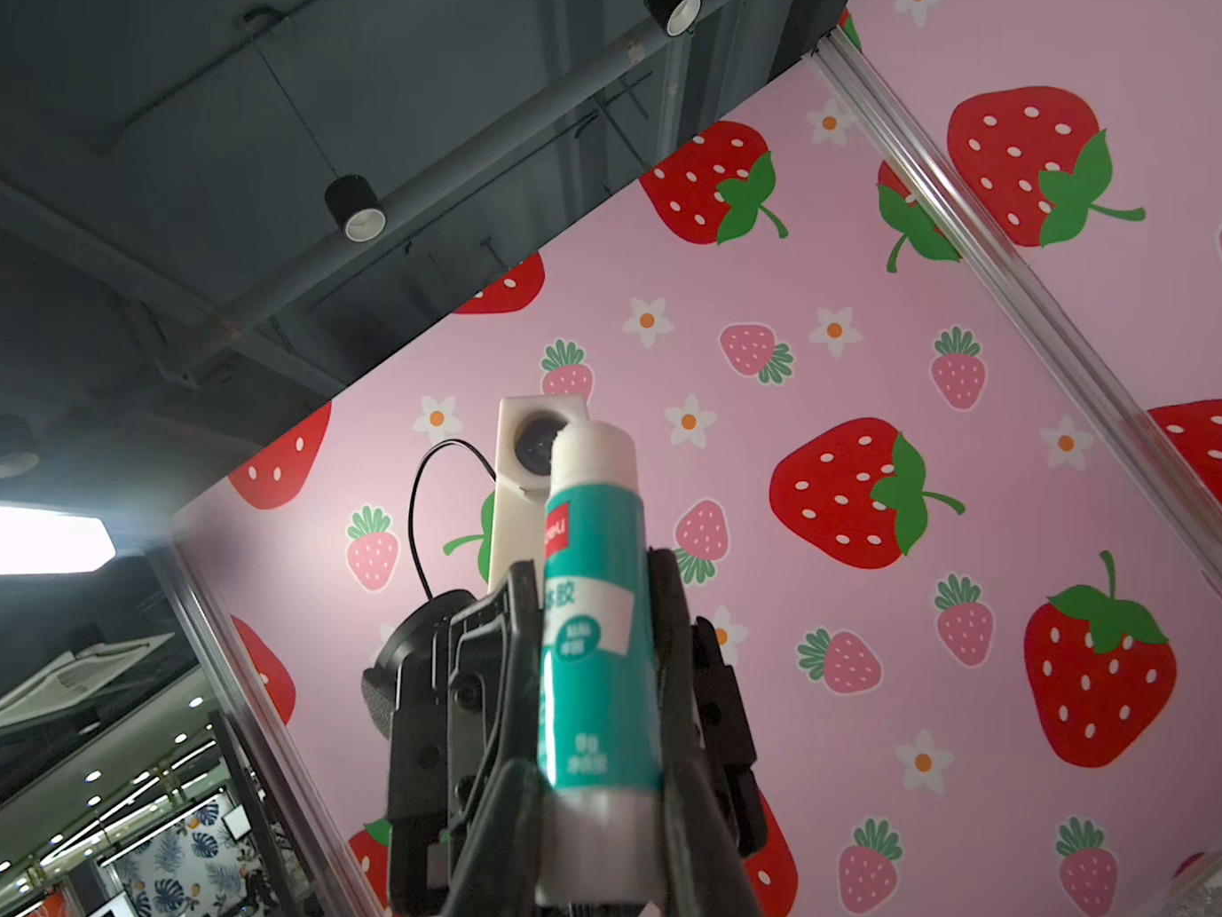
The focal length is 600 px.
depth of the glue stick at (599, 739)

8.6 centimeters.

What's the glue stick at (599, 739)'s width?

1.8 centimeters.

